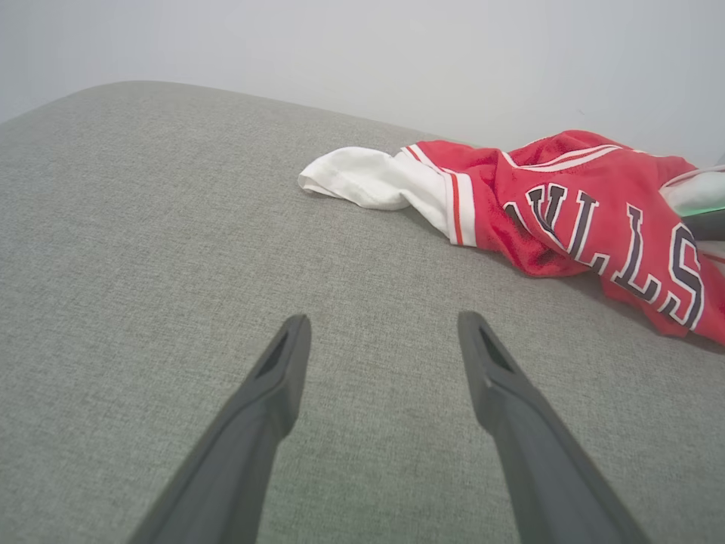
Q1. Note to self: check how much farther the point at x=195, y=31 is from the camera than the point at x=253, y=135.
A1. About 22.8 cm.

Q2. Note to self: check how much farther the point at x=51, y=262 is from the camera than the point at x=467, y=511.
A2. About 6.6 cm.

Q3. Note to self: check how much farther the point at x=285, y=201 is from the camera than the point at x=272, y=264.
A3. About 4.3 cm.

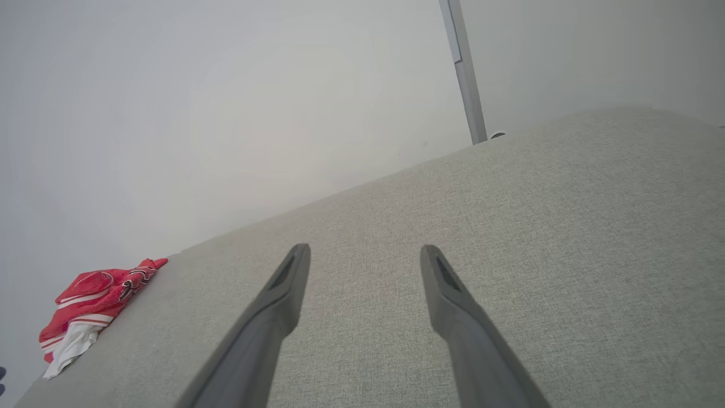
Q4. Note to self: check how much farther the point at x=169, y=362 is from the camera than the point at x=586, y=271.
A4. About 11.0 cm.

